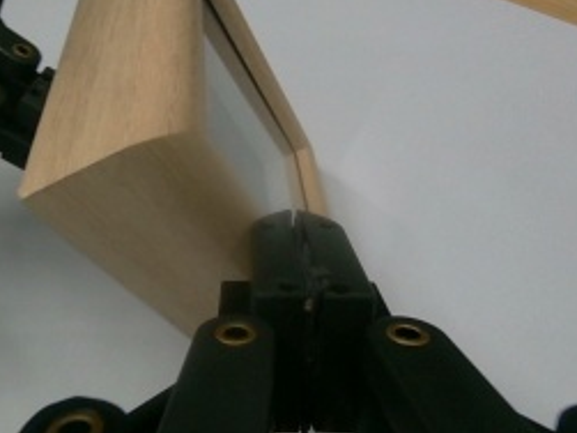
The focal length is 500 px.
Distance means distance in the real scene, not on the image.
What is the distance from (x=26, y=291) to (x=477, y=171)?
0.686ft

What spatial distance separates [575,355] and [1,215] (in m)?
0.245

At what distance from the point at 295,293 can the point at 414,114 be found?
22.0cm

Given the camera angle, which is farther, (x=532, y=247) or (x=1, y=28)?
(x=532, y=247)

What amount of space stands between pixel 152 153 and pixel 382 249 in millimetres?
154

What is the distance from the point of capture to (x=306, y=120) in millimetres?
272

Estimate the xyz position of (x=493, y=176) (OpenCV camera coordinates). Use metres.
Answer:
(0.095, -0.019, 0.244)

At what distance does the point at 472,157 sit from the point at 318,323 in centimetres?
20.0

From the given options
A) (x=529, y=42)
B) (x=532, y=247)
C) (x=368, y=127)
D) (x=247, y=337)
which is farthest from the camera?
(x=529, y=42)

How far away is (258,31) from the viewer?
0.337m

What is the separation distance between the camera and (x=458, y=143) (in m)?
0.259

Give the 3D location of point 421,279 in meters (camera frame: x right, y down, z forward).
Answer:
(0.052, 0.025, 0.203)

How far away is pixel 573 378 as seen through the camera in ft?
0.578

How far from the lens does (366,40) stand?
328 millimetres

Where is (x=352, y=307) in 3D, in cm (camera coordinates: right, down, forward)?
(0.9, 1.4, 7.6)

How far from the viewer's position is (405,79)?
298mm

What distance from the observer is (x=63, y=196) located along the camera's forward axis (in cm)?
7.5

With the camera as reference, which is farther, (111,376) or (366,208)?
(366,208)

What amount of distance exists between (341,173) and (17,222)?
0.507 ft

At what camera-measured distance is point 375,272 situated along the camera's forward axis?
20.5cm

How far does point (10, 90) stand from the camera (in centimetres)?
13.4

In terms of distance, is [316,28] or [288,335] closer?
[288,335]

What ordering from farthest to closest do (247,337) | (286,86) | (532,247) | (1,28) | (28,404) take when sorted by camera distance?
(286,86) → (532,247) → (28,404) → (1,28) → (247,337)
